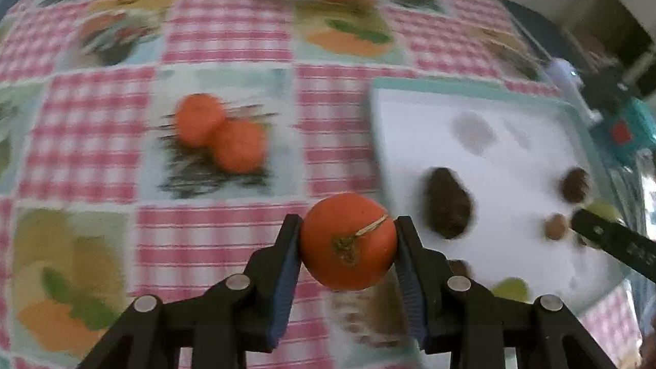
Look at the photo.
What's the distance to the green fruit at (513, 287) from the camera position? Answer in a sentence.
It's about 7.3 in away.

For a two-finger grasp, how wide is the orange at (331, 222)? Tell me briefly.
Looks like 1.3 in.

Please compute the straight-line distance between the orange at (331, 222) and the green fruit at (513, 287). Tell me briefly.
Roughly 6.8 in in a straight line.

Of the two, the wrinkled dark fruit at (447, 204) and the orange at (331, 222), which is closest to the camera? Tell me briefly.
Looks like the orange.

